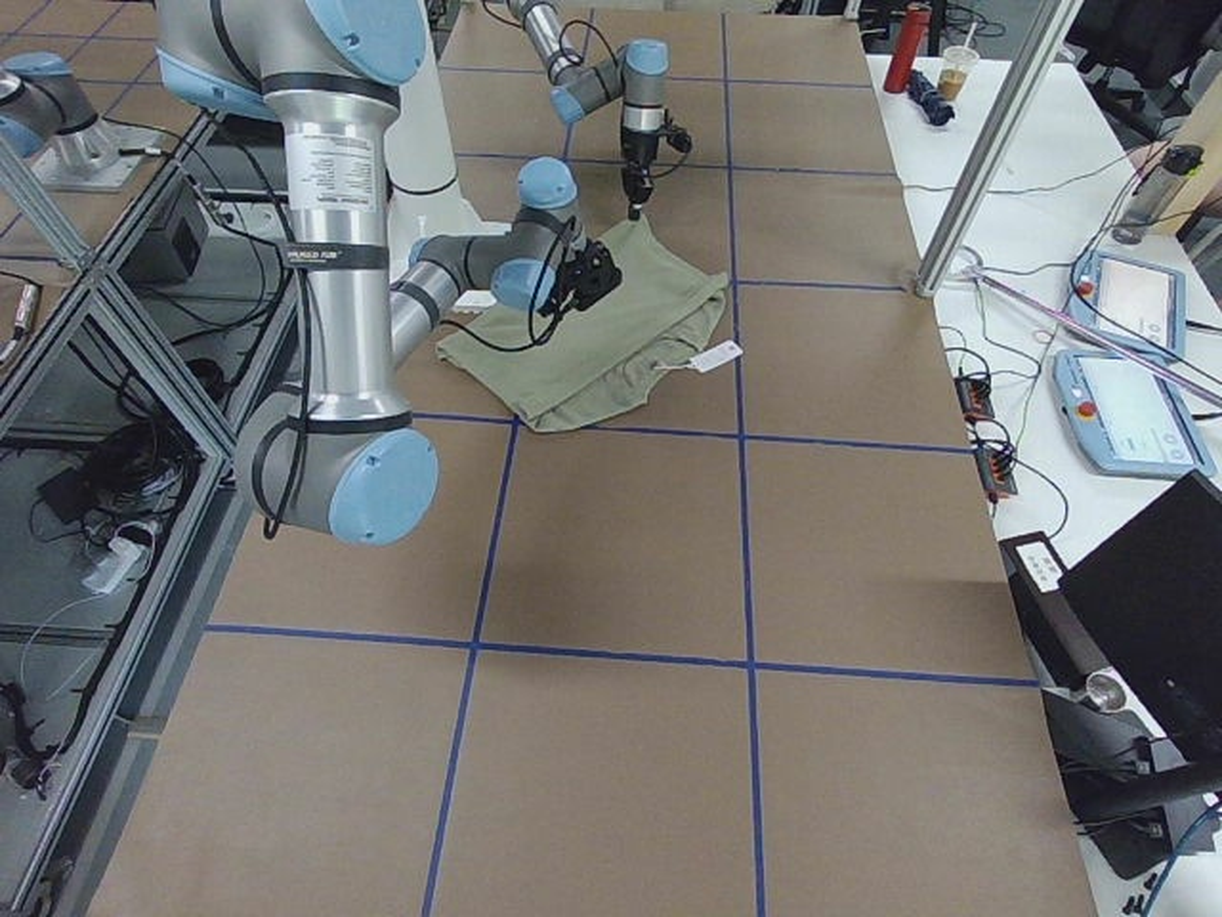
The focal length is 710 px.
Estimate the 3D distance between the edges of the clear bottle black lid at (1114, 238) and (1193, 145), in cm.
22.8
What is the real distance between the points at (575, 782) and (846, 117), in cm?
172.5
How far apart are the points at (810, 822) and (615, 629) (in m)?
0.351
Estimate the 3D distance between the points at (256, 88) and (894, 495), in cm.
103.9
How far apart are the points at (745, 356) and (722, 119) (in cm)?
83.4
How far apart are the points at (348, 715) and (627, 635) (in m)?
0.400
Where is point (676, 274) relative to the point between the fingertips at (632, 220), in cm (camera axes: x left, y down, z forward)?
-9.0, 12.6, -4.3
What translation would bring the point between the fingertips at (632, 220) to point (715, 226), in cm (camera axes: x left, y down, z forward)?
-18.5, -0.4, 5.2
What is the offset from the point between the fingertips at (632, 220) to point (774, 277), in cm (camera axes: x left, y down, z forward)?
-29.4, 13.4, -4.3
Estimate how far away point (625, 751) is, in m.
0.941
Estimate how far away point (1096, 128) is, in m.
1.984
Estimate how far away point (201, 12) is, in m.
0.607
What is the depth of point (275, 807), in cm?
90.1
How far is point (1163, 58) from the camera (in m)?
2.861
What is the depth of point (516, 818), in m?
0.894
